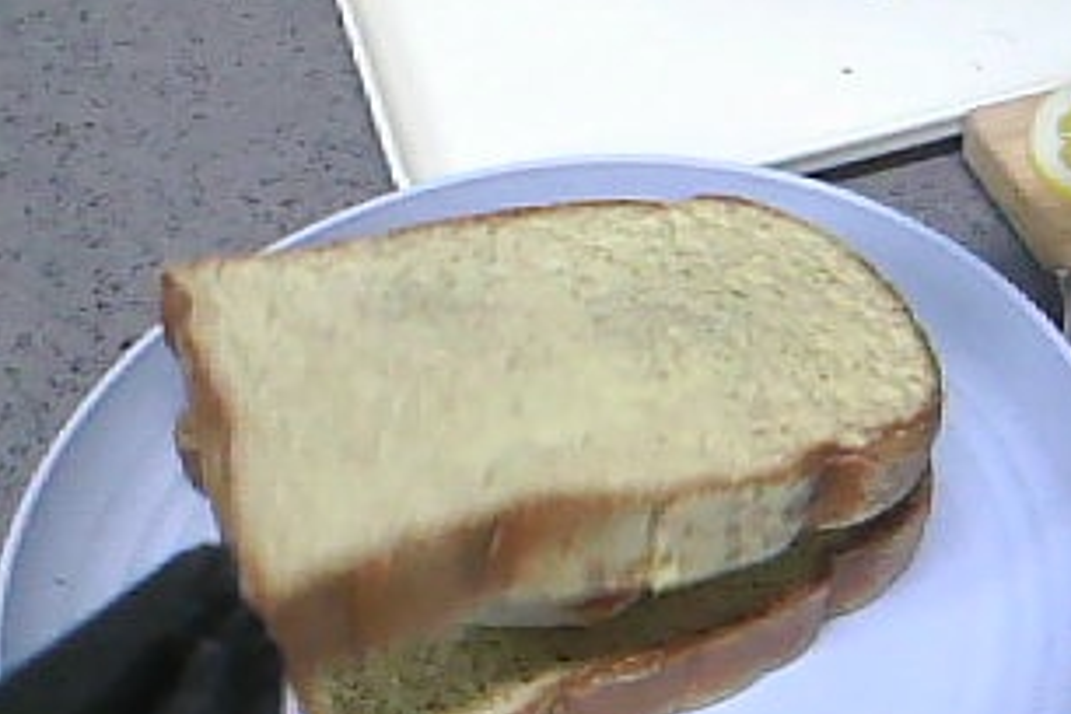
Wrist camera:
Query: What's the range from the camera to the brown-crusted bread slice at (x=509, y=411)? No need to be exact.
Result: 322 mm
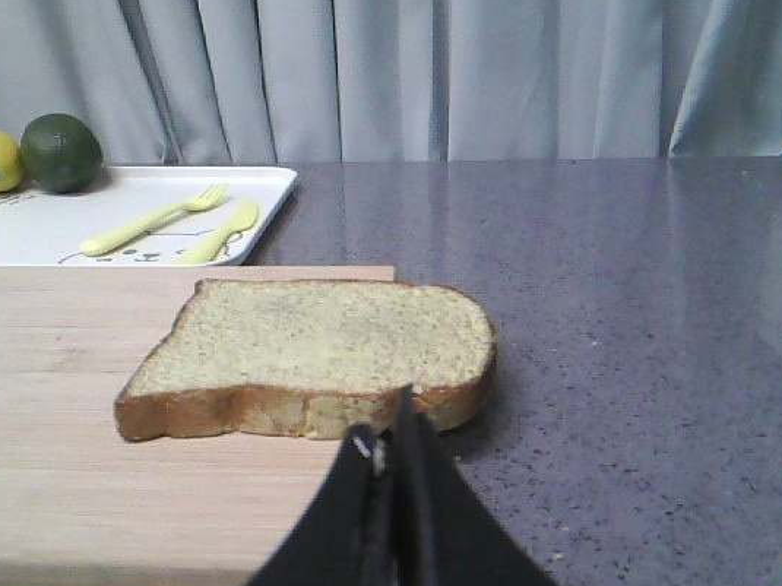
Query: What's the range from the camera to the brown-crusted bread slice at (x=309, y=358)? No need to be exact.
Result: 287 mm
